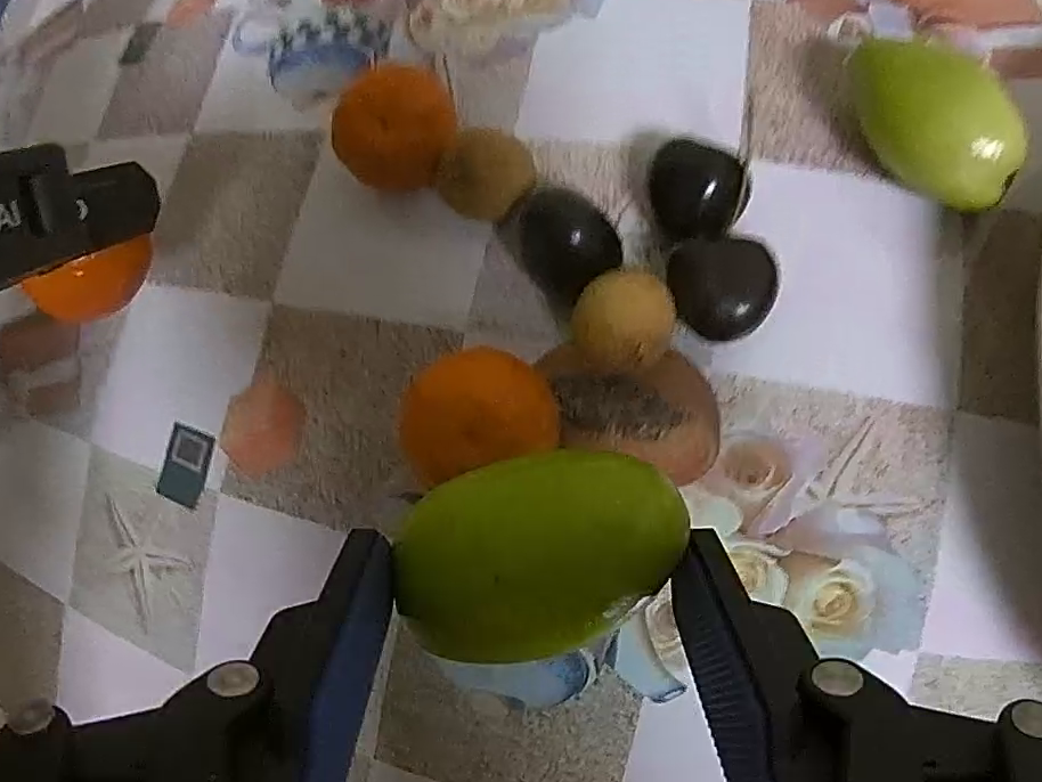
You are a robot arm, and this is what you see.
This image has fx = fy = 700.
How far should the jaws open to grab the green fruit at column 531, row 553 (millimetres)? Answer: 33 millimetres
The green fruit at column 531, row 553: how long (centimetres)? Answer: 4.9 centimetres
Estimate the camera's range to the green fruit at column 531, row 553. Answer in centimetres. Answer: 10.5 centimetres
